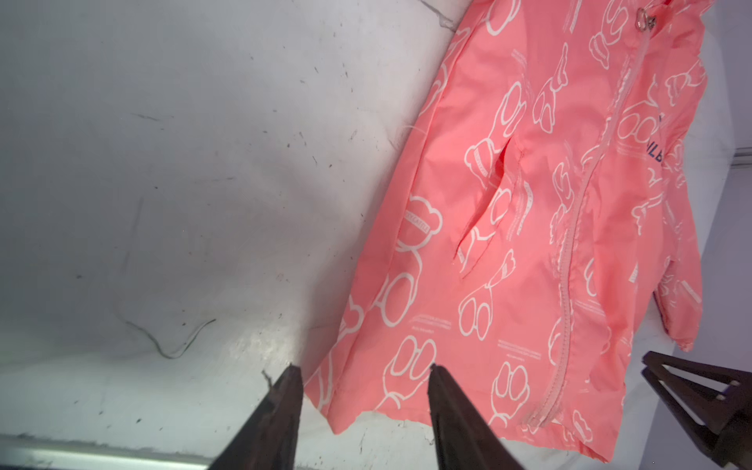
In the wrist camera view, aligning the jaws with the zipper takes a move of 0.297 meters right and 0.150 meters up.
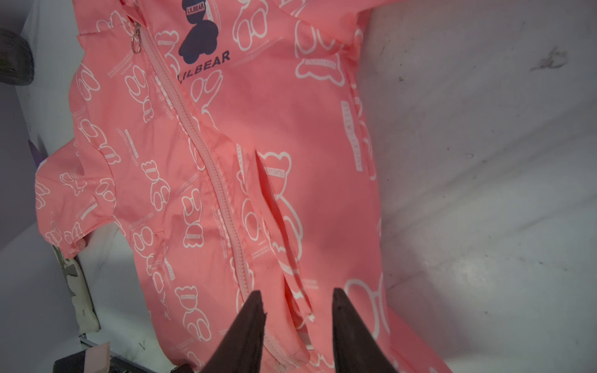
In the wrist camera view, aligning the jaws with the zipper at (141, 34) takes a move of 0.176 meters left and 0.125 meters up.
